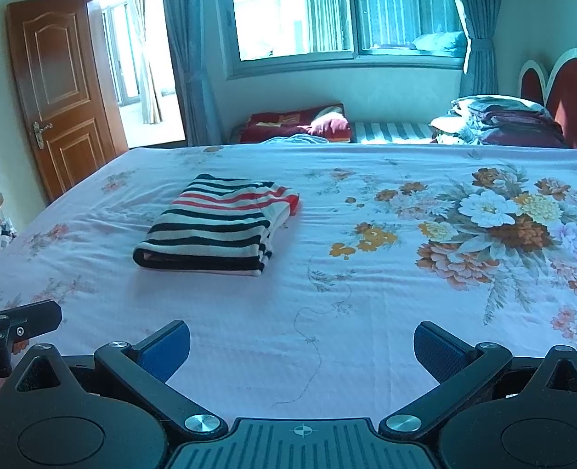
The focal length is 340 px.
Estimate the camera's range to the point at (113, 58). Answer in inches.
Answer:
145.0 in
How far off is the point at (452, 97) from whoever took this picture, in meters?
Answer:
1.977 m
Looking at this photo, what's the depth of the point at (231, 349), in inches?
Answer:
15.0 in
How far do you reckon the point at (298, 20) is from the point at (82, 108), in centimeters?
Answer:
175.0 cm
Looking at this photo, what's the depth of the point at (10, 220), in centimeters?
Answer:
172.1 cm
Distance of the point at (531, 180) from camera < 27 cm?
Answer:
nope
